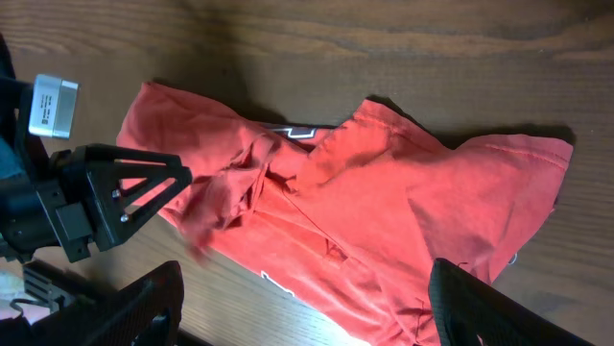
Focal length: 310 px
Check whether the cloth at (336,212) sits less than 10 inches away from the jaw tips. Yes or no?
yes

